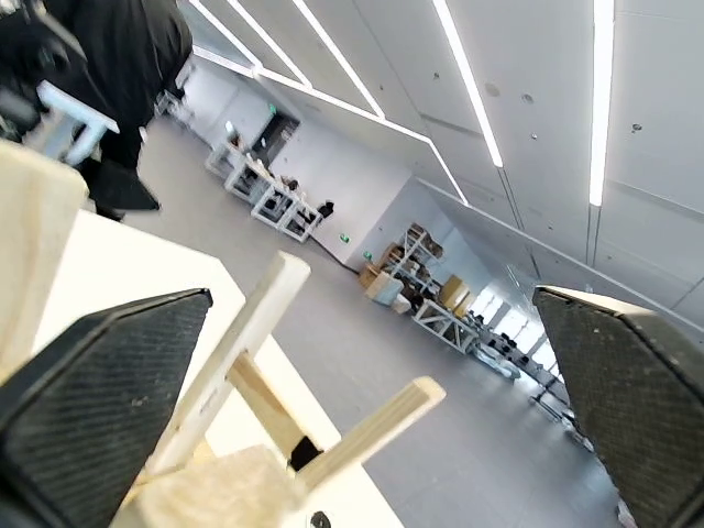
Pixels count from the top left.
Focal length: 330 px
pixel column 61, row 419 camera depth = 5 cm
depth order pixel column 585, row 396 vs pixel column 206, row 393 - farther = Pixel column 206, row 393
point-to-point distance pixel column 630, row 480–pixel column 612, row 369 = 2 cm
range to pixel column 630, row 480 = 6 cm
